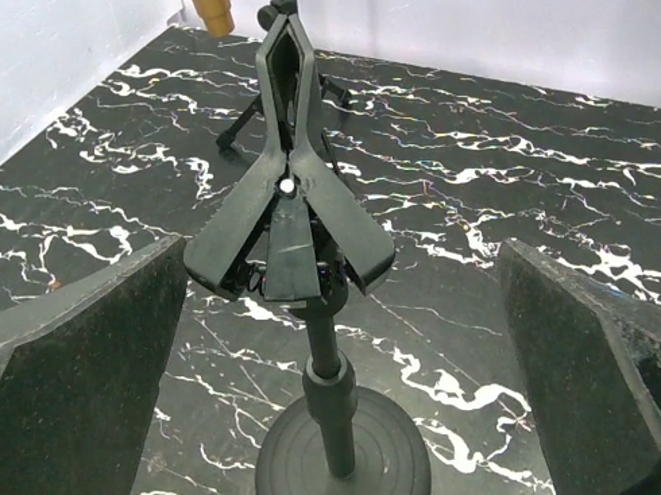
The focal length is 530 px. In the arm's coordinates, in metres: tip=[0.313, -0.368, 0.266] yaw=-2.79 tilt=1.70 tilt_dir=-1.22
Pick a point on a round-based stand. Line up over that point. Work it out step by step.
Round-based stand: pixel (393, 466)
Spot straight below the gripper: (342, 250)
Offset right in the picture ≈ 0.021 m
Offset up in the picture ≈ 0.023 m (measured parallel to the ground, though from here the point appears below the landing spot)
Picture right, in the arm's axes = (cos(yaw), sin(yaw)) = (cos(-2.79), sin(-2.79)) = (-0.939, -0.344)
Picture up, in the arm's axes = (-sin(yaw), cos(yaw)) = (0.344, -0.939)
Move = offset right × picture right + offset up × picture up = 0.021 × (-0.939, -0.344) + 0.023 × (0.344, -0.939) = (-0.012, -0.029) m
Goal = tip + move = (0.313, -0.368) + (-0.012, -0.029) = (0.301, -0.397) m
Distance to move = √((-0.012)² + (-0.029)²) = 0.031 m
Lined up to begin with (within 0.02 m)? 0.031 ≥ 0.02, so no
